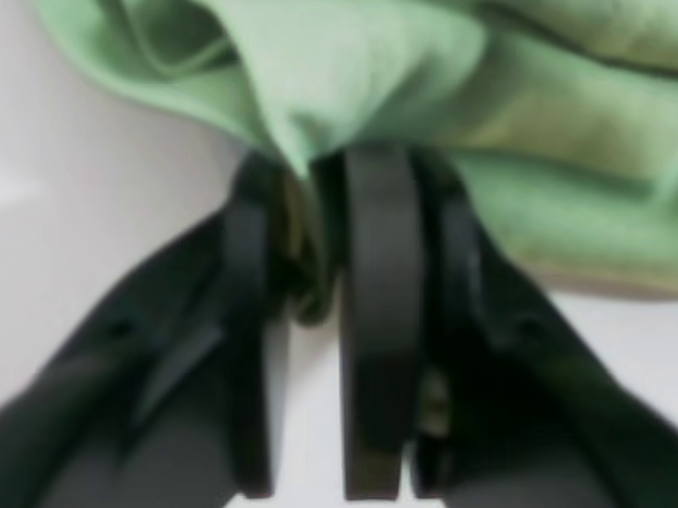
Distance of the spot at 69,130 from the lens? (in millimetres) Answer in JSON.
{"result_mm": 115}
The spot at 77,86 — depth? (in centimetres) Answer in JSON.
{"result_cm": 11}
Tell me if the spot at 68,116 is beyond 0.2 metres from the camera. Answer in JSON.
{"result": false}
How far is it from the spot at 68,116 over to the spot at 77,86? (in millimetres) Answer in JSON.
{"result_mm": 4}
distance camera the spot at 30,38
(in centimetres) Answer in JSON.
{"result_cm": 11}
